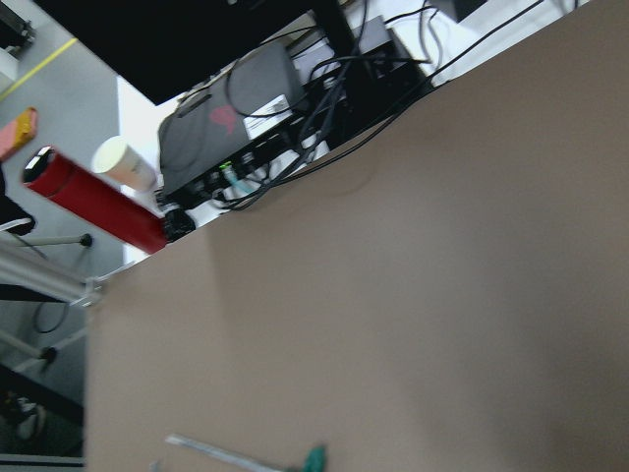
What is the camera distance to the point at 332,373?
507mm

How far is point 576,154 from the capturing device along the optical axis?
0.453 metres

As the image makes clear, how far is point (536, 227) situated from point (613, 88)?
0.164 m

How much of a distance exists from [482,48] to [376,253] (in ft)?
1.012

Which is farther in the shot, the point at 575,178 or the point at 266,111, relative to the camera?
the point at 266,111

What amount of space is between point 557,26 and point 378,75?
0.211 meters

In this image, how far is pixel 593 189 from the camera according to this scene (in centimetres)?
43.3

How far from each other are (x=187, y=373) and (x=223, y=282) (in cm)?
13.1

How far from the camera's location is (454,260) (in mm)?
481

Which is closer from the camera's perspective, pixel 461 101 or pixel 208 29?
pixel 461 101

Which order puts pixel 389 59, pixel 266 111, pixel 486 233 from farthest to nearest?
1. pixel 266 111
2. pixel 389 59
3. pixel 486 233

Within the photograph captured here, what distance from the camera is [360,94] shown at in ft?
1.999

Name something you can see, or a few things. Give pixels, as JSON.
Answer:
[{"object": "red bottle", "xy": [94, 202]}]

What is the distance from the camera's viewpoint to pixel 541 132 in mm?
481

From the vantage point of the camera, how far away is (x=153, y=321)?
0.696 m

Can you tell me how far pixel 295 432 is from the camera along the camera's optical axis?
50.4 centimetres

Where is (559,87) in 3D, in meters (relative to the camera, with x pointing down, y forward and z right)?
(-0.163, 0.489, 0.262)

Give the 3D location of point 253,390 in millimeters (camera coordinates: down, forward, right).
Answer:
(185, 555, -75)
